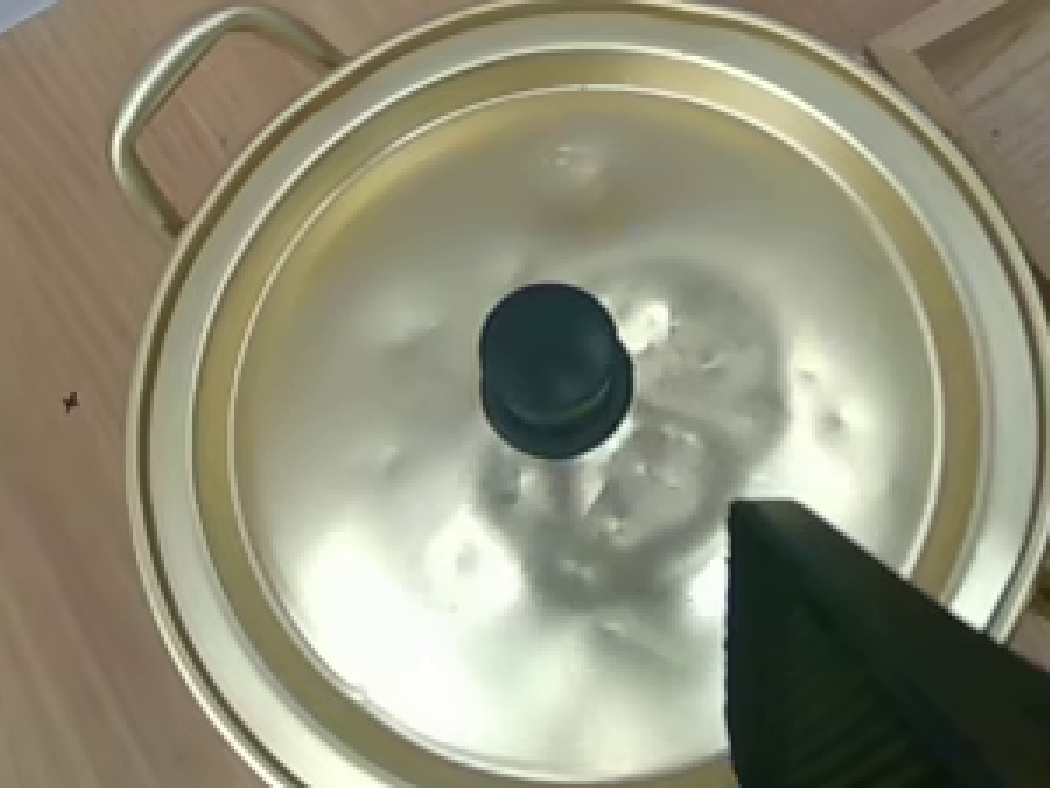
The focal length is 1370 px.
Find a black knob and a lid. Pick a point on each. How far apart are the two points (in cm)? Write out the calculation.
Black knob: pixel (554, 362), depth ~ 22.3 cm
Lid: pixel (484, 565), depth ~ 23.8 cm
Difference across the image ~ 3.9 cm
Depth difference = 23.8 - 22.3 = 1.5 cm
Straight-line distance = sqrt(difference across the image**2 + depth difference**2) = sqrt(3.9**2 + 1.5**2) = 4.2 cm
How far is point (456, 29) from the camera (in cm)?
28.1
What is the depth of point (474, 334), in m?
0.25
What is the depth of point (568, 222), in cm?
26.3
